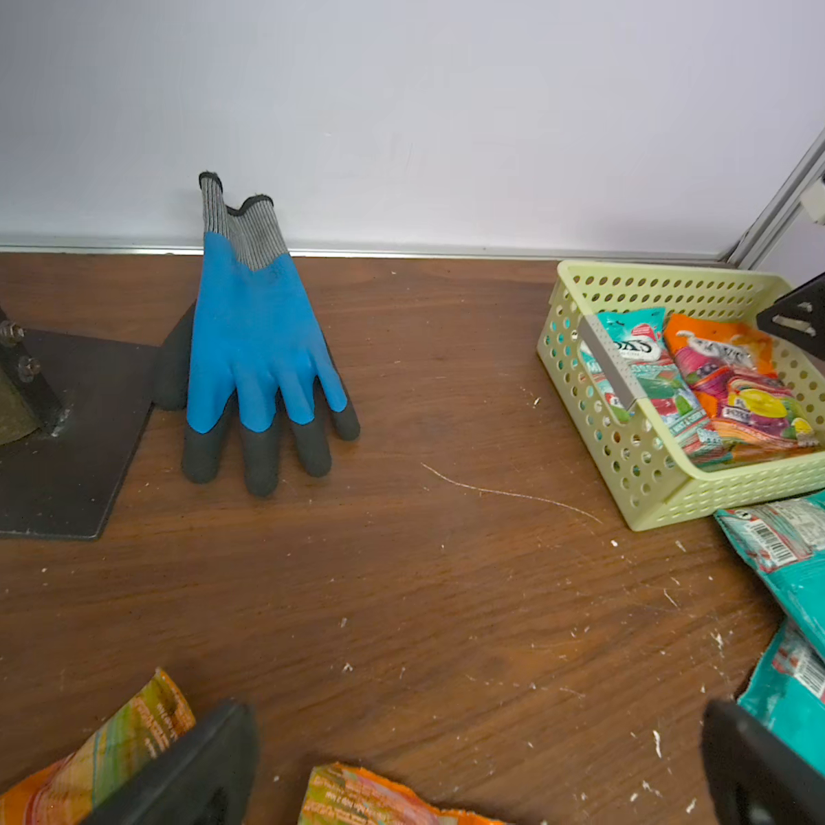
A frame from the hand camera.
the orange packet at 375,796 L/R of the jaws: Left
end effector to the orange packet at 375,796 axial: 6.1 cm
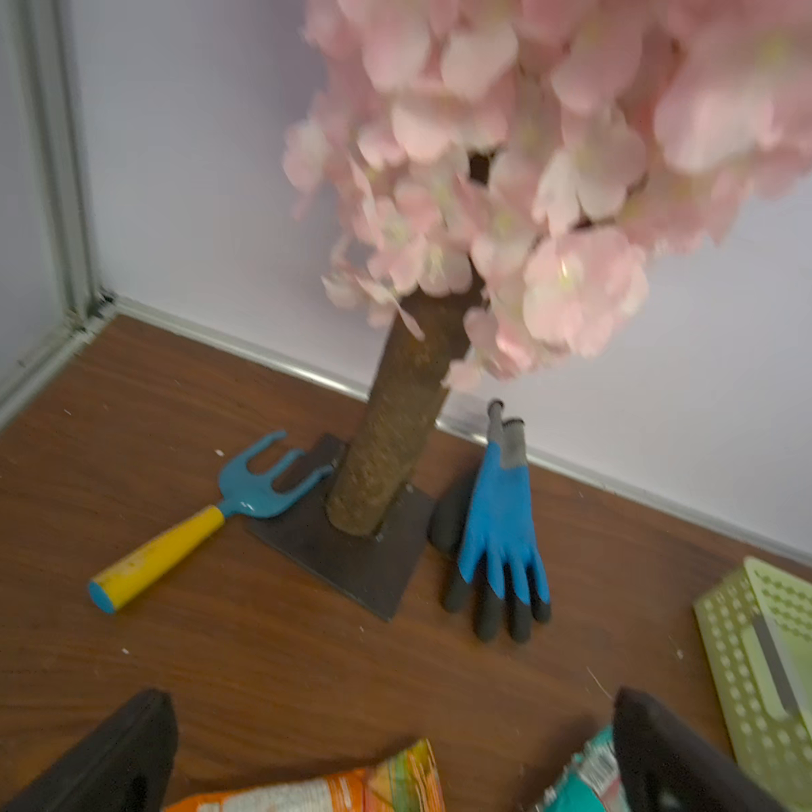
the blue hand fork at 221,512 L/R of the jaws: Left
end effector to the blue hand fork at 221,512 axial: 25.2 cm
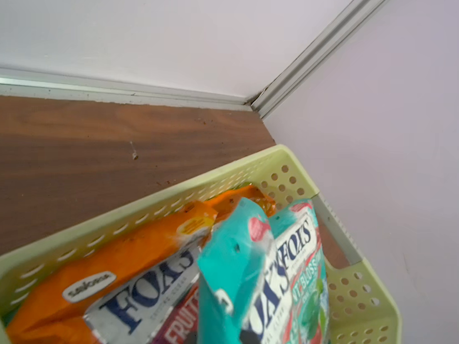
the orange packet at 112,279 L/R of the jaws: Left
end effector to the orange packet at 112,279 axial: 4.0 cm
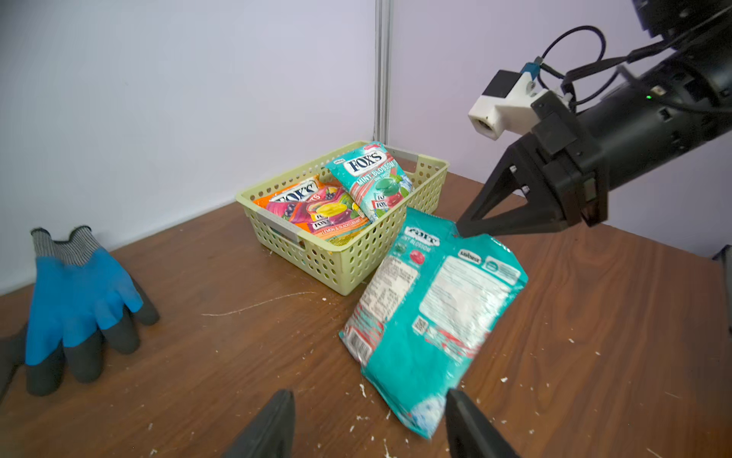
the pale yellow-green perforated plastic basket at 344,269 L/R of the jaws: Left
end effector to the pale yellow-green perforated plastic basket axial: 20.1 cm
